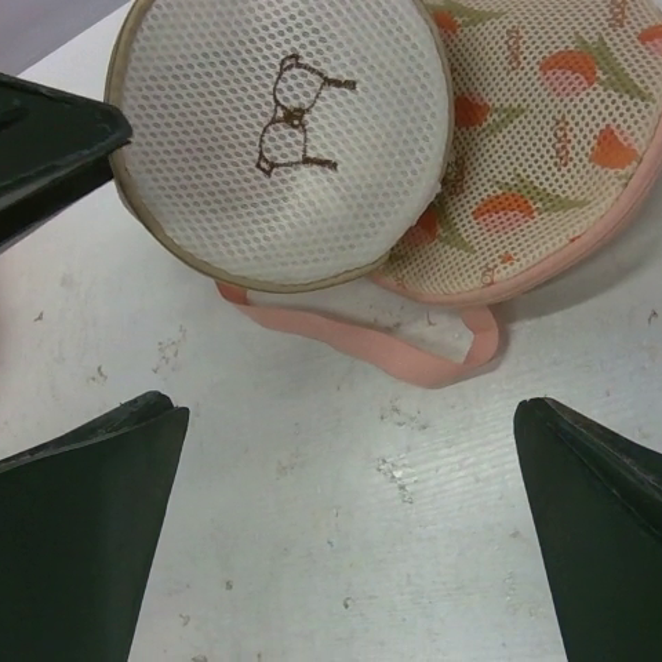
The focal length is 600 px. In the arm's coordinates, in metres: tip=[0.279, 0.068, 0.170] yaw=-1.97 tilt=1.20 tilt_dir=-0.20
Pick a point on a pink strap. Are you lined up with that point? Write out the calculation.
Pink strap: at (364, 344)
Spot straight below the gripper: (508, 451)
Gap right in the picture ≈ -0.074 m
Gap up in the picture ≈ 0.061 m
Picture right, in the arm's axes = (cos(yaw), sin(yaw)) = (cos(-1.97), sin(-1.97)) = (-0.389, -0.921)
Picture up, in the arm's axes = (-sin(yaw), cos(yaw)) = (0.921, -0.389)
Move = gap right × picture right + gap up × picture up = -0.074 × (-0.389, -0.921) + 0.061 × (0.921, -0.389) = (0.085, 0.044) m
Target = tip + move = (0.279, 0.068) + (0.085, 0.044) = (0.364, 0.112) m
Length of the move = √(0.085² + 0.044²) = 0.096 m
Lined up (within 0.02 m)? 0.096 ≥ 0.02, so no
